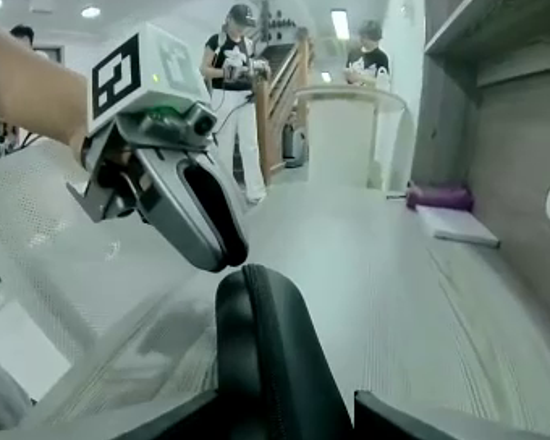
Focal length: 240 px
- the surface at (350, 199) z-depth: 21.6 inches
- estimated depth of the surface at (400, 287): 9.4 inches
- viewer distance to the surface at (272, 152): 128.1 inches
